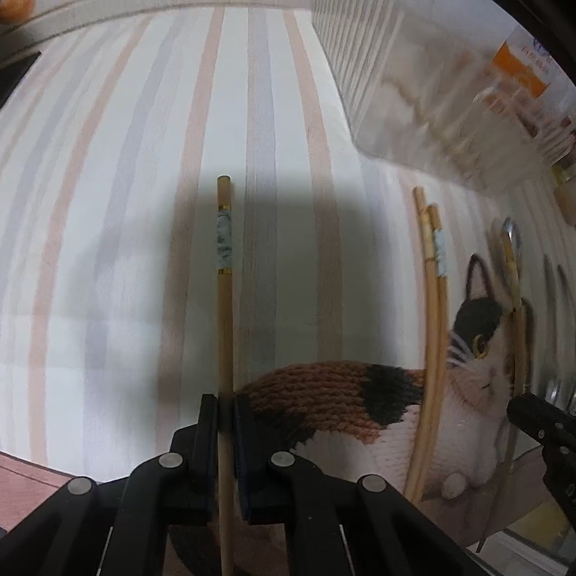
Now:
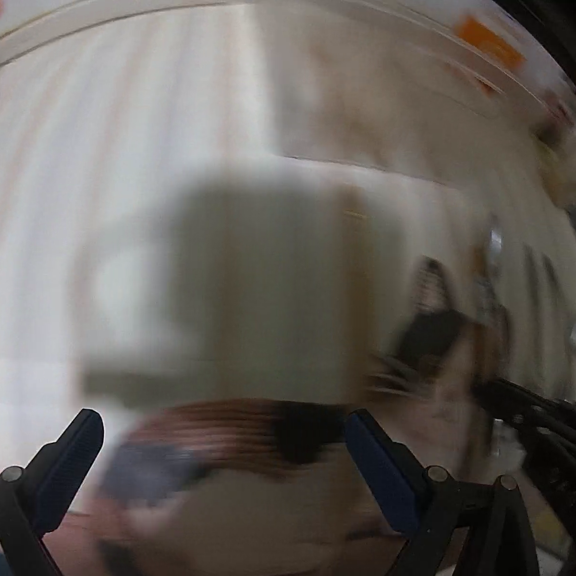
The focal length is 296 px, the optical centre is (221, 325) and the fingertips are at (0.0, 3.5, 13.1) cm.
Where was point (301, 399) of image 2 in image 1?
[386, 363]
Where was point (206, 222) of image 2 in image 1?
[297, 201]
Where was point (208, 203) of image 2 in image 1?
[297, 186]
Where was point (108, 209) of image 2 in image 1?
[197, 179]
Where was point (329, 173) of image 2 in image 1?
[398, 173]
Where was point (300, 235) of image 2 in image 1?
[375, 222]
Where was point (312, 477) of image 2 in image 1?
[395, 438]
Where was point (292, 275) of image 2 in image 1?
[373, 255]
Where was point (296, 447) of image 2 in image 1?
[382, 409]
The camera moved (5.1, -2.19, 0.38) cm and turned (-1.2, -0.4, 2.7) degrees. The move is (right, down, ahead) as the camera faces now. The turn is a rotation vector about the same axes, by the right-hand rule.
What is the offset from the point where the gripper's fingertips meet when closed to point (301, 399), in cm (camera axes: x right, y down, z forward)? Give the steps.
Same point in image 1: (386, 363)
Lens distortion: too large to triangulate
Depth by eye ≈ 13.4 cm
Right of the camera ≈ 3.8 cm
Down from the camera ≈ 3.5 cm
Offset = (right, down, depth) - fingertips = (3.8, 3.5, 13.4) - (0.0, 3.5, 13.1) = (3.8, 0.0, 0.3) cm
Would the fingertips close on that exact spot? maybe
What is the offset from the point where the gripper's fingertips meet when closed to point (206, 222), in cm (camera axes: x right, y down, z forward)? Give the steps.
Same point in image 1: (297, 201)
Lens distortion: too large to triangulate
Depth by eye ≈ 14.6 cm
Right of the camera ≈ -0.8 cm
Down from the camera ≈ -5.4 cm
Offset = (right, down, depth) - fingertips = (-0.8, -5.4, 14.6) - (0.0, 3.5, 13.1) = (-0.8, -8.9, 1.5) cm
Would the fingertips close on that exact spot? no
